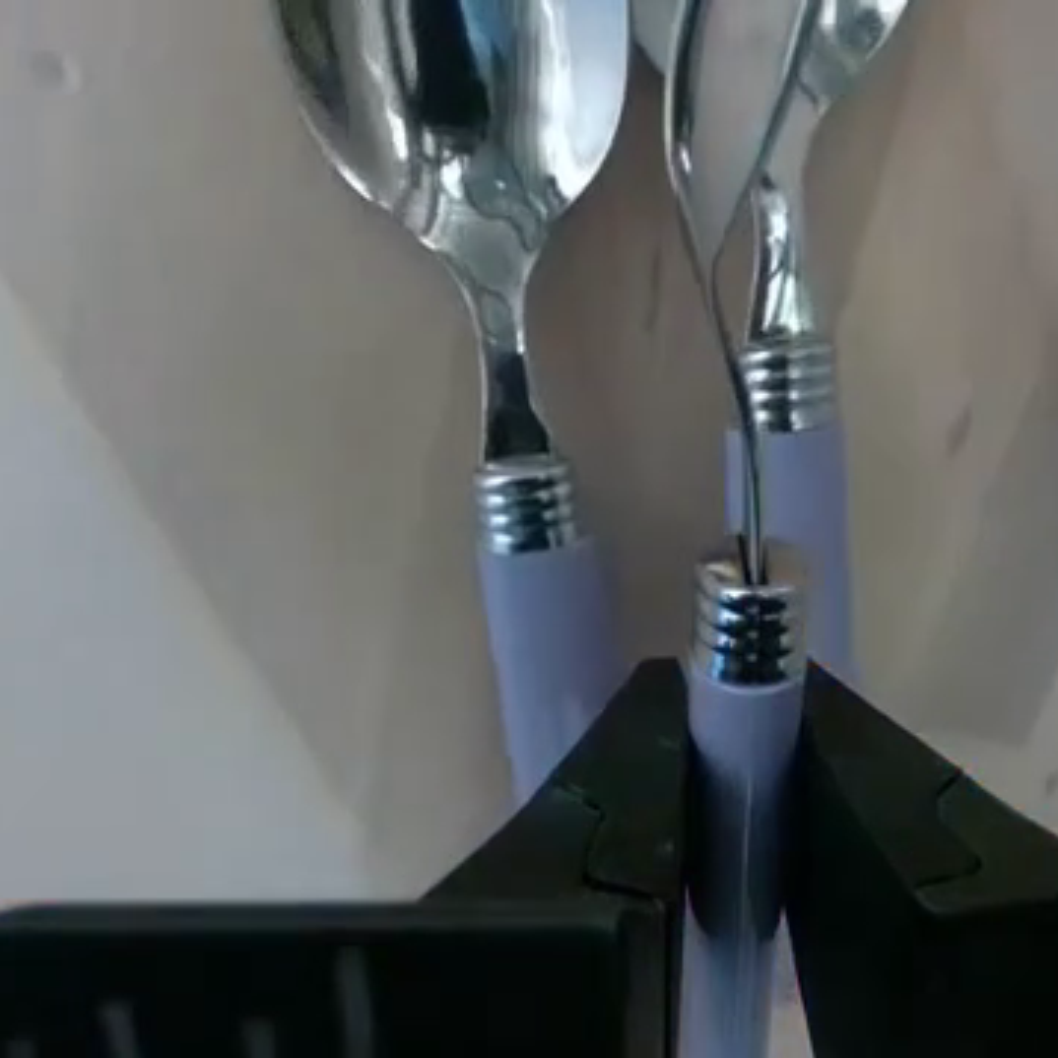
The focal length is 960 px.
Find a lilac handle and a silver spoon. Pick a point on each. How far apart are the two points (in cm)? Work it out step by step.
Lilac handle: pixel (560, 669), depth ≈ 11.1 cm
Silver spoon: pixel (462, 90), depth ≈ 9.2 cm
Gap in the image plane ≈ 5.9 cm
Depth gap = 11.1 − 9.2 = 1.9 cm
Total distance = √(gap in the image plane² + depth gap²) = √(5.9² + 1.9²) = 6.2 cm
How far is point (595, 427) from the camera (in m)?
0.11
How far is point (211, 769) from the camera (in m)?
0.12
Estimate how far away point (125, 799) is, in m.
0.12
